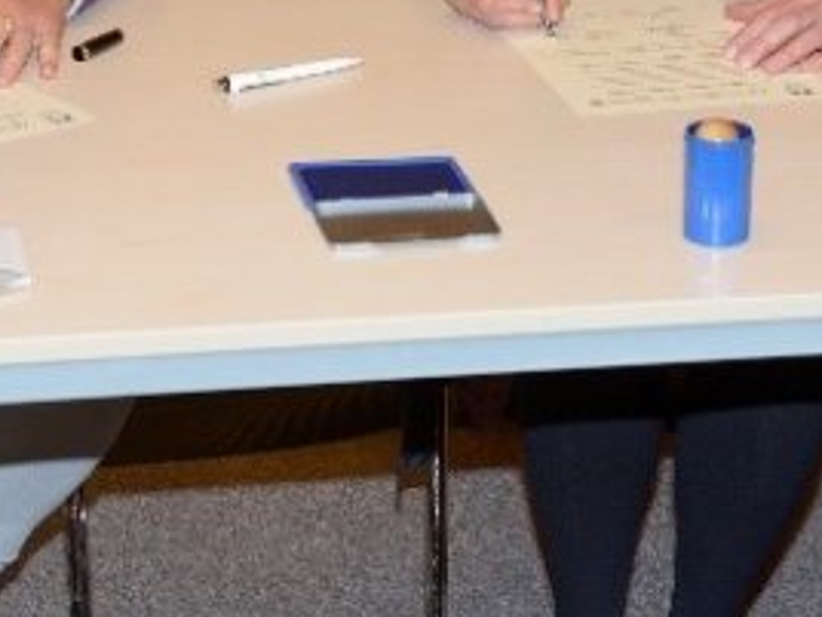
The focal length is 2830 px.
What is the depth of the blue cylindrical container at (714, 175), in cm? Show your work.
Edge pixels: (720, 117), (716, 250)
Real size across the view ≈ 9.7 cm
Size in pixels = √((720 - 716)² + (250 - 117)²) = 133 px
Distance = focal length × real size / size in pixels = 2830 × 9.7 / 133 = 206.4 cm
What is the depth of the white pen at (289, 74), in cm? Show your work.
Edge pixels: (216, 88), (361, 59)
Real size across the view ≈ 12.7 cm
Size in pixels = √((361 - 216)² + (88 - 59)²) = 148 px
Distance = focal length × real size / size in pixels = 2830 × 12.7 / 148 = 242.8 cm
